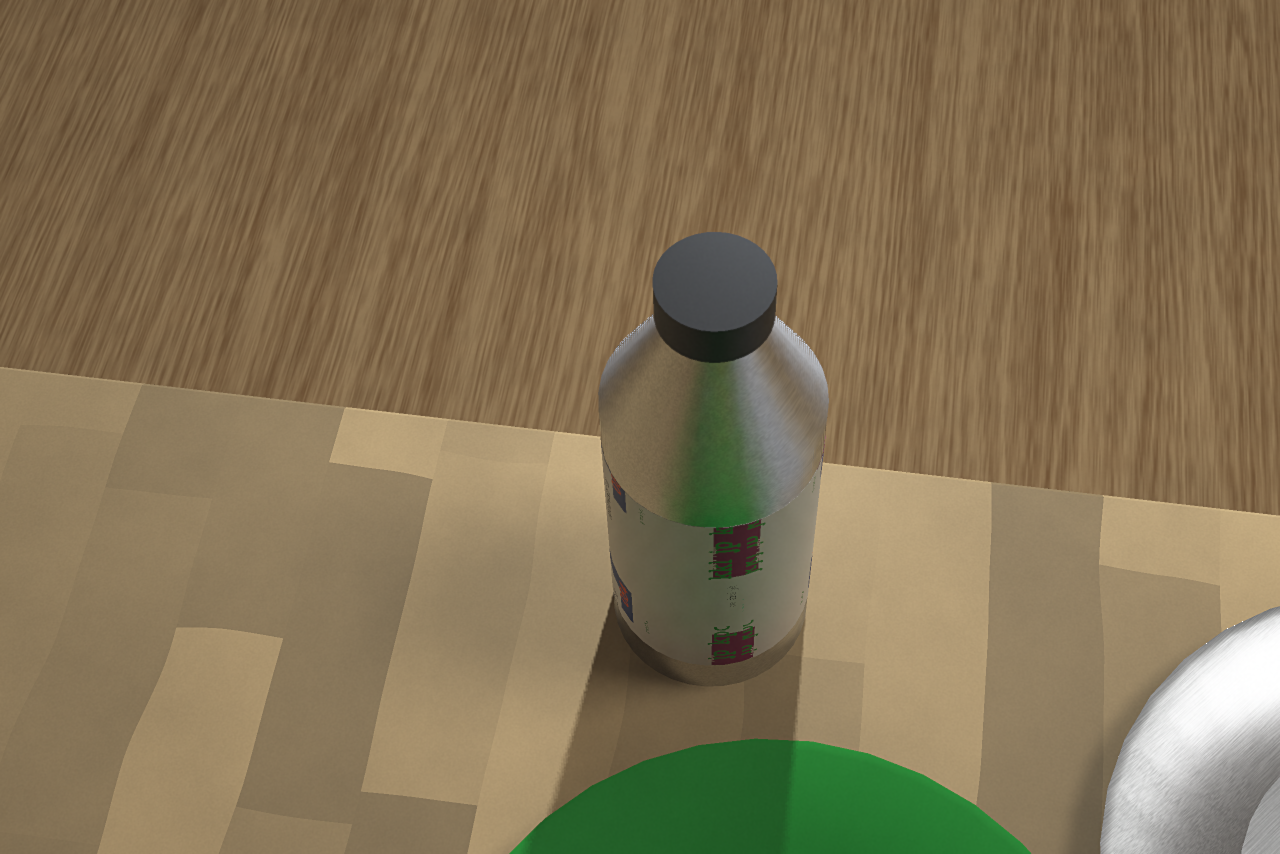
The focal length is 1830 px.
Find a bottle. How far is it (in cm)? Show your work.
Pixel: (712, 467)
Edge pixels: (602, 459), (822, 459)
Size in pixels = 822 - 602 = 220 px
Real size ≈ 5.8 cm
Distance from the camera = focal length · real size / size in pixels = 1830 · 5.8 / 220 = 48.2 cm
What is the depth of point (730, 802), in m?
0.523
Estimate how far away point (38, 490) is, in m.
0.605
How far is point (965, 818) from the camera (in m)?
0.513
